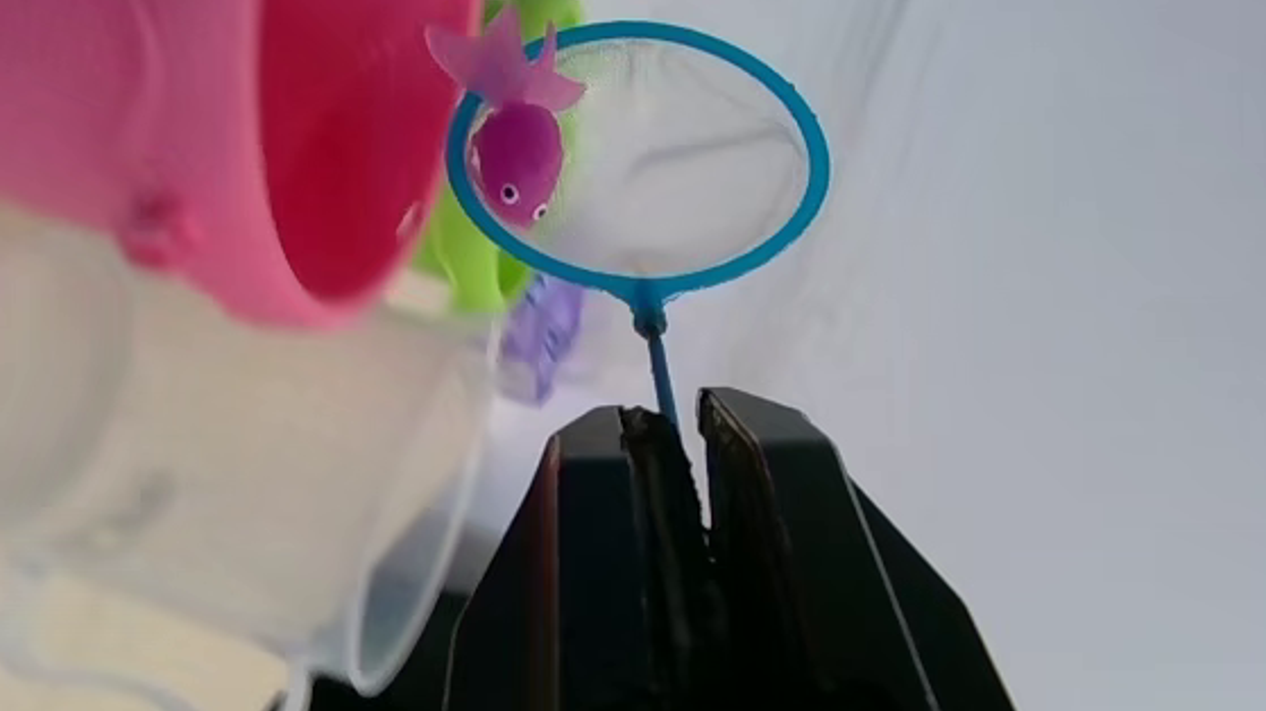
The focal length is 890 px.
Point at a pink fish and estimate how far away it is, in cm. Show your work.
Position in the image: (515, 150)
Opposite edges: (478, 128), (583, 92)
Apparent span = √((583 - 478)² + (128 - 92)²) = 111 px
Actual span ≈ 2.1 cm
Depth = focal length · actual span / apparent span = 890 · 2.1 / 111 = 16.8 cm
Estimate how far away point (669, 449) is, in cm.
8.0
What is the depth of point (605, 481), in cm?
7.3
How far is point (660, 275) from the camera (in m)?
0.16
